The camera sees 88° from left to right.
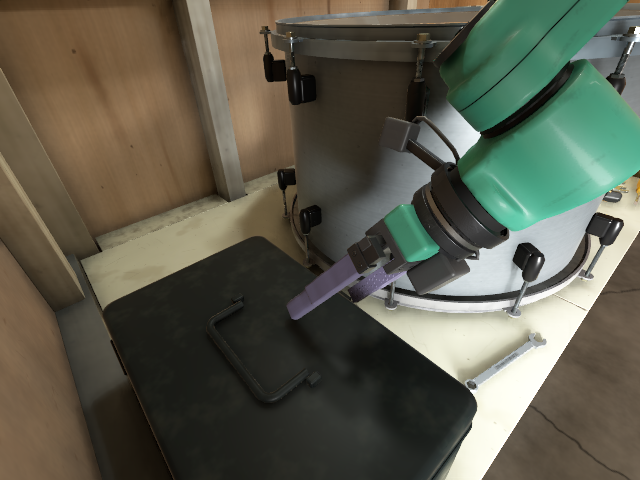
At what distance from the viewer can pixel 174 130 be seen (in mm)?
719

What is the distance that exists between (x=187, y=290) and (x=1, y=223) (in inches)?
10.74

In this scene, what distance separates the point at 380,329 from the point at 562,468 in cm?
111.0

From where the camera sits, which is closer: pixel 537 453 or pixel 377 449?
pixel 377 449

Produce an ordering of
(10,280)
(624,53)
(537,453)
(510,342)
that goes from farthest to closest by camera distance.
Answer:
(537,453), (510,342), (10,280), (624,53)

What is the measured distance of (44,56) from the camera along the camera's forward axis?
0.54 meters

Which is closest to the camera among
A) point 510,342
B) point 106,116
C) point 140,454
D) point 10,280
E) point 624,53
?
point 624,53

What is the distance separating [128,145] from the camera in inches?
26.47

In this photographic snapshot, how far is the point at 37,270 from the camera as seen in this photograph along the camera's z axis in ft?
1.53

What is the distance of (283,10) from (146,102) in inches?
15.00

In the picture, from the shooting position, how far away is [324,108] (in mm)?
431

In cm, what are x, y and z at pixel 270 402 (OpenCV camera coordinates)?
(-3.8, 12.4, 25.3)

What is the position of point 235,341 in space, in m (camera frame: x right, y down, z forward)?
(-0.078, 0.093, 0.305)

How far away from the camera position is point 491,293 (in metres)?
0.49

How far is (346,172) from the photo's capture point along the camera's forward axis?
45.1cm

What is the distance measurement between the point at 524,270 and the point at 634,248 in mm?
1980

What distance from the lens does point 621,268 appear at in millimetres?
1668

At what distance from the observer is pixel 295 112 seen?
0.51m

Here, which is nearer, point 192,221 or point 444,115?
point 444,115

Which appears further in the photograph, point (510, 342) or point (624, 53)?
point (510, 342)

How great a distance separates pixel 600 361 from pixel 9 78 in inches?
73.21

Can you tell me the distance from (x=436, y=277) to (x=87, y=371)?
1.444 feet

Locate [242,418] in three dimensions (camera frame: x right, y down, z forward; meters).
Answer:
(-0.058, 0.133, 0.248)
